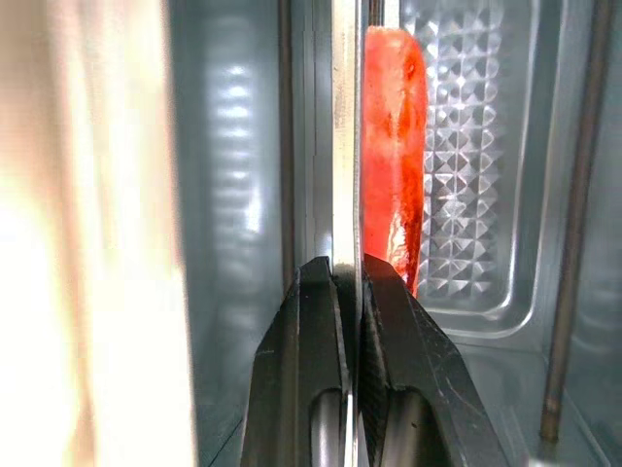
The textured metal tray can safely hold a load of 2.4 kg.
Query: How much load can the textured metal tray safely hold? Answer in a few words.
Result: 2.4 kg
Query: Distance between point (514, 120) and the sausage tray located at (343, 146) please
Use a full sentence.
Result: The direct distance between point (514, 120) and the sausage tray located at (343, 146) works out to 27.6cm.
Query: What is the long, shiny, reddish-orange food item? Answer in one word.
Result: Sausage
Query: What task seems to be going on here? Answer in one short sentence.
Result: A gripper seems to be picking up or placing a sausage at a metal tray.
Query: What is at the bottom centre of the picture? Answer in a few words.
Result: Black gripper fingers
